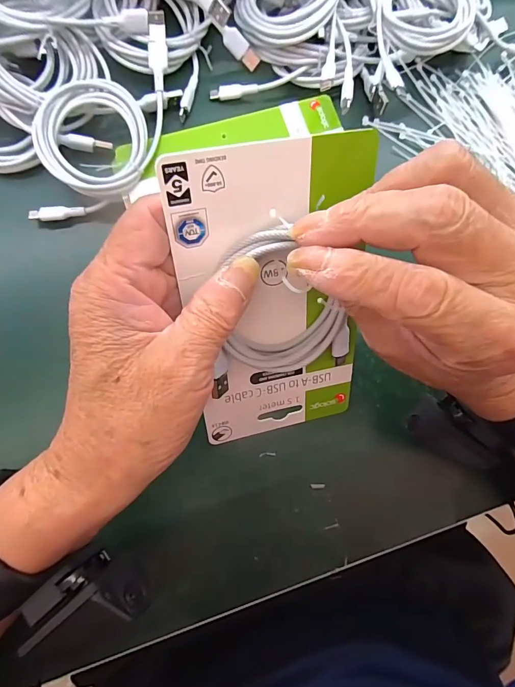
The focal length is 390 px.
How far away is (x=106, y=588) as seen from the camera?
0.19 metres

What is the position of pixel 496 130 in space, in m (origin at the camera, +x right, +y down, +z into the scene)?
(0.206, -0.182, 0.338)

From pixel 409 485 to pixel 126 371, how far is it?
235 millimetres

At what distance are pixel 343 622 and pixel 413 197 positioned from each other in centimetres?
34.4

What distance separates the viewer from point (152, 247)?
0.561ft

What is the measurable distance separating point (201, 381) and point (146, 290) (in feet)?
0.15

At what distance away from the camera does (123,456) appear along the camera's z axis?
163 millimetres

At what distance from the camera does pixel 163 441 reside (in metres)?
0.17

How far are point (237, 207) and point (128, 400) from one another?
0.318 feet

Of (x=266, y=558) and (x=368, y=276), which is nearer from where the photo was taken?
(x=368, y=276)

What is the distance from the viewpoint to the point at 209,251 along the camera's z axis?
18.8 cm

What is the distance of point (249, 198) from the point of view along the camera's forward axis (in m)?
0.18

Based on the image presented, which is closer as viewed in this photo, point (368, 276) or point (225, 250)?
point (368, 276)

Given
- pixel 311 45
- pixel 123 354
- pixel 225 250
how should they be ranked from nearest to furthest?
pixel 123 354
pixel 225 250
pixel 311 45

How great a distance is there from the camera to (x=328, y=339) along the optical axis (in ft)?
0.73

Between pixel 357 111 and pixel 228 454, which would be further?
pixel 357 111

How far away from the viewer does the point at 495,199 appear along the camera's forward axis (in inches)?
5.55

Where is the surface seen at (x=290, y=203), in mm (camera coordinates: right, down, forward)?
(16, -66, 185)

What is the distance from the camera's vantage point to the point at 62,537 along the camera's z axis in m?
0.17

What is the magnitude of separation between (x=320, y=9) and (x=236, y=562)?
413 mm

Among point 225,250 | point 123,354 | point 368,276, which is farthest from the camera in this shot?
point 225,250

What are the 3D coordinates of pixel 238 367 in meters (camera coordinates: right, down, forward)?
(-0.011, 0.014, 0.237)

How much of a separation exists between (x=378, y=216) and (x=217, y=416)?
163 mm
